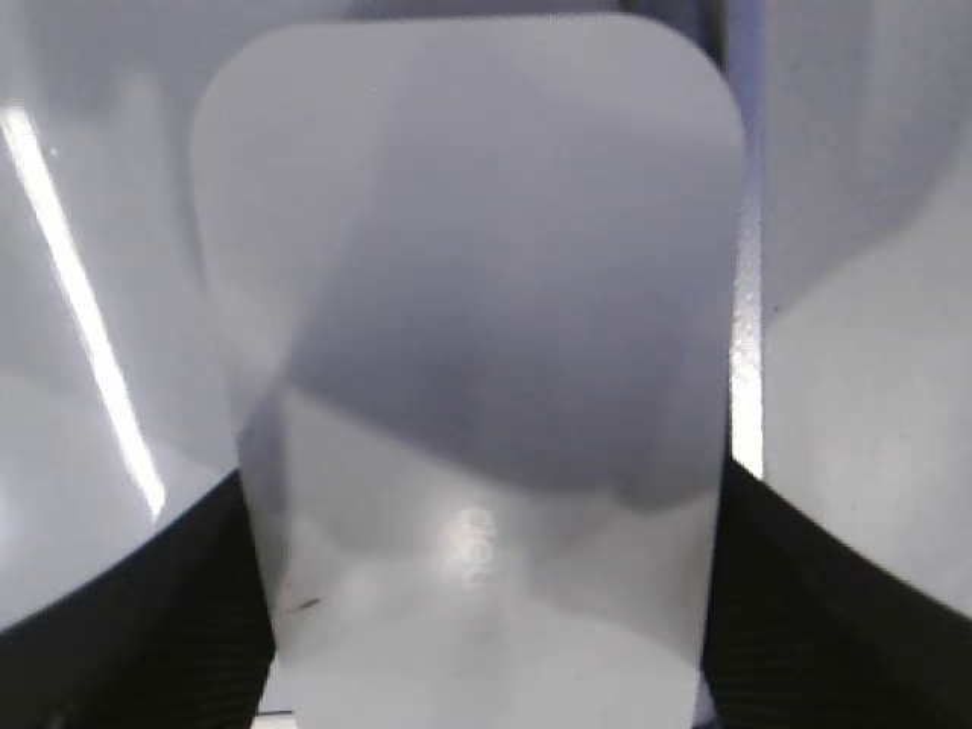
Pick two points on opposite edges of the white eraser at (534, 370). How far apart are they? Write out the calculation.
Physical size ≈ 5.9 cm
Edge pixels: (245, 370), (728, 370)
Size in the image = 728 - 245 = 483 px
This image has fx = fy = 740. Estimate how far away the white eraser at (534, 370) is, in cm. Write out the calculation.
Depth = focal length * physical size / size in the image = 740 * 5.9 / 483 = 9.0 cm
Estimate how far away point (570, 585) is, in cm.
10.1
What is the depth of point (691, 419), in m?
0.093
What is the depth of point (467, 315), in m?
0.088
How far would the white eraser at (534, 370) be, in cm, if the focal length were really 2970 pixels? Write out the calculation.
Depth = focal length * physical size / size in the image = 2970 * 5.9 / 483 = 36.3 cm
